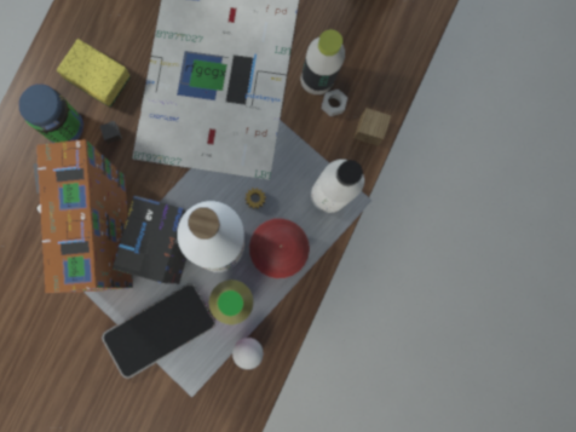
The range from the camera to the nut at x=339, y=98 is 0.845 metres.
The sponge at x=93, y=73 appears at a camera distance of 0.794 metres.
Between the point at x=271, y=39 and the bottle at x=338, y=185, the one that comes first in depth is the bottle at x=338, y=185.
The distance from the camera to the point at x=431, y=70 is 1.735 metres.
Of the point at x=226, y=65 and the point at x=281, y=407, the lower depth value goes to the point at x=226, y=65.
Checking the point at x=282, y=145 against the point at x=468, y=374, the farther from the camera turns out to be the point at x=468, y=374.
